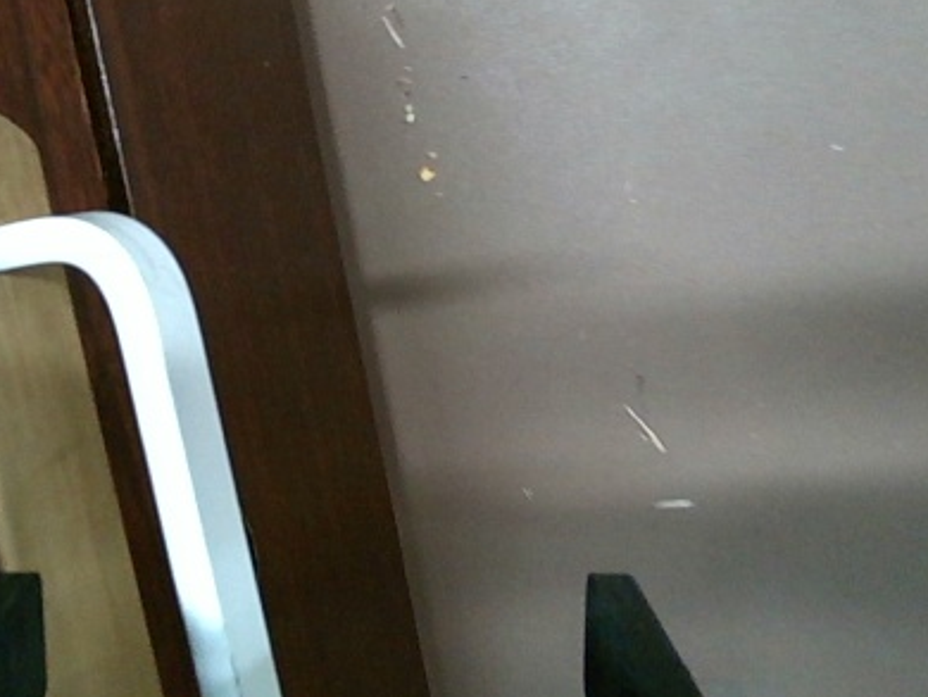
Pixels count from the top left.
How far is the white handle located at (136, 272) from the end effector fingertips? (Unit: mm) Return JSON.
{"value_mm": 68}
